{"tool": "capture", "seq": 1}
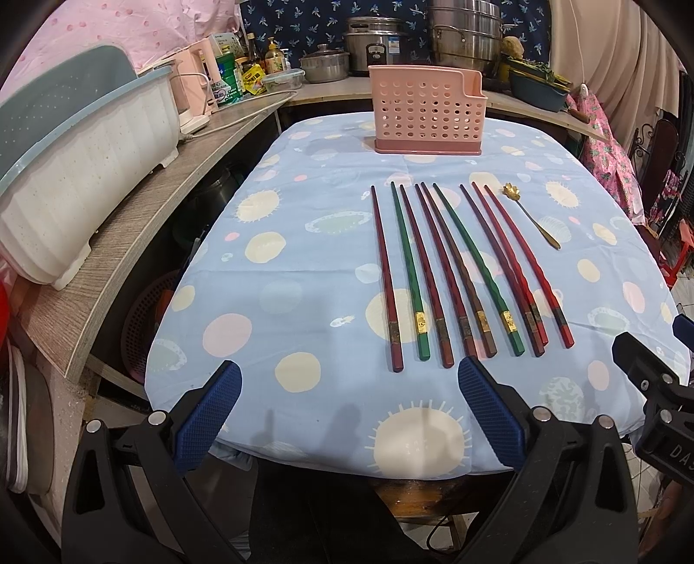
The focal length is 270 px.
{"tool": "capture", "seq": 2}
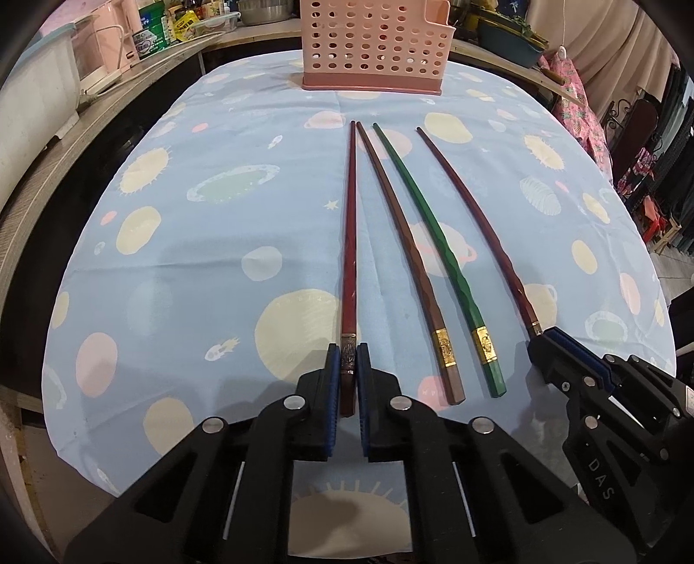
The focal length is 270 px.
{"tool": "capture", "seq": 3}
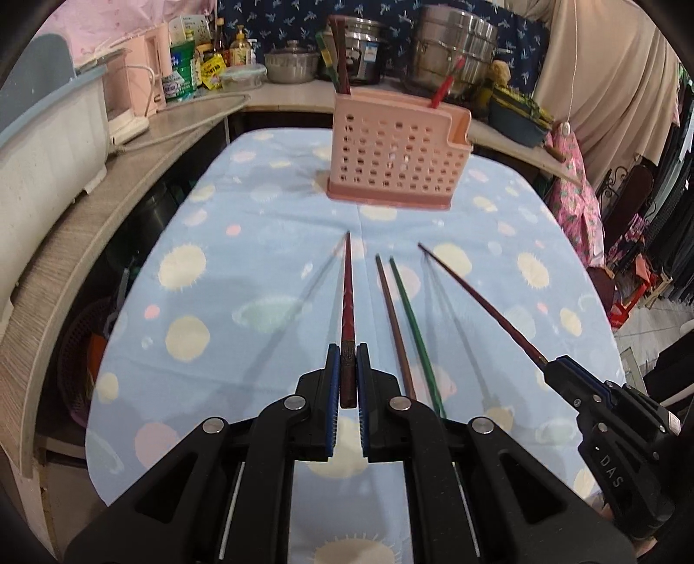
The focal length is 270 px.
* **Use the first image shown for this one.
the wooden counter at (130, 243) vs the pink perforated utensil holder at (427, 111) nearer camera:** the wooden counter
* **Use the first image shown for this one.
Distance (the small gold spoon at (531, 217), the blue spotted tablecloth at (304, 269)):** 0.28 meters
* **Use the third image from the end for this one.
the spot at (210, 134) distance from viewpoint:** 0.43 meters
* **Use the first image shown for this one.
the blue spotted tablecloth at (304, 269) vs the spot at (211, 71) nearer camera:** the blue spotted tablecloth at (304, 269)
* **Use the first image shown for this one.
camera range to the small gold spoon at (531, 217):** 0.27 meters
